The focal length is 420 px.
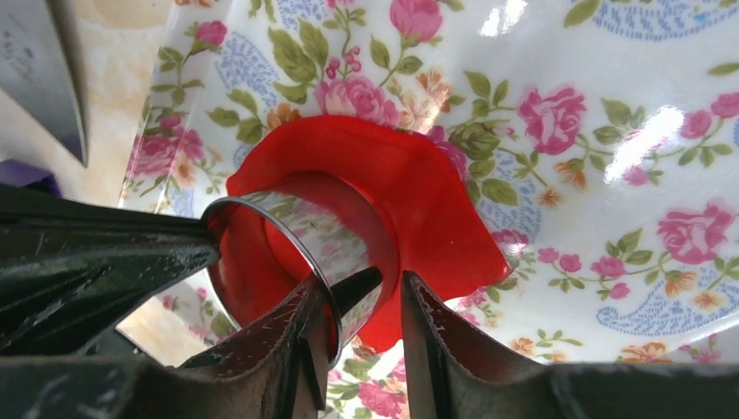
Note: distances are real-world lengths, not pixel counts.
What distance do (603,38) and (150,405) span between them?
0.122m

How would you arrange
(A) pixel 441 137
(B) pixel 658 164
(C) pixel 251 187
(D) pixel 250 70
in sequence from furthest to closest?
(C) pixel 251 187
(D) pixel 250 70
(A) pixel 441 137
(B) pixel 658 164

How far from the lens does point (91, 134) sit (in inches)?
8.47

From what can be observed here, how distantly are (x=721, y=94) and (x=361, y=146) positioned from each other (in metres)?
0.101

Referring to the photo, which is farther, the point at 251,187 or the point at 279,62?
the point at 251,187

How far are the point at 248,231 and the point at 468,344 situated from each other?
0.115m

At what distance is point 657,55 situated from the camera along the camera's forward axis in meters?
0.102

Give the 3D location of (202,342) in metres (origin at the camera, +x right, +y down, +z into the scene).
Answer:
(-0.110, 0.087, 0.271)

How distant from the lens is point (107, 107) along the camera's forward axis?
20.0 cm

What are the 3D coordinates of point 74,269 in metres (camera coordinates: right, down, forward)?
(-0.090, 0.018, 0.126)

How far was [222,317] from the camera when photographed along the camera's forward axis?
24.1 cm

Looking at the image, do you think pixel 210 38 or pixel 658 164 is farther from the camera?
pixel 210 38

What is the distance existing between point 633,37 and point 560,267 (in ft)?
0.240

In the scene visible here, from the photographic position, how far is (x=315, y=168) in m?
0.159

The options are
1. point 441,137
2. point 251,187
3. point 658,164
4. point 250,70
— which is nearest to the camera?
point 658,164

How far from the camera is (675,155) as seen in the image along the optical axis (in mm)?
111

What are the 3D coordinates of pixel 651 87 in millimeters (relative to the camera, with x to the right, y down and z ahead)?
(73, -32, 106)

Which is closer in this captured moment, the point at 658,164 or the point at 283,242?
the point at 658,164

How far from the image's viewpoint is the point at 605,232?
0.129 meters

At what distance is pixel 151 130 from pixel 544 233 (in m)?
0.159

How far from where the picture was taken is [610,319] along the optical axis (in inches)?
5.59

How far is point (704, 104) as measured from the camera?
0.103 meters

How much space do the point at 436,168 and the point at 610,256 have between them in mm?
63
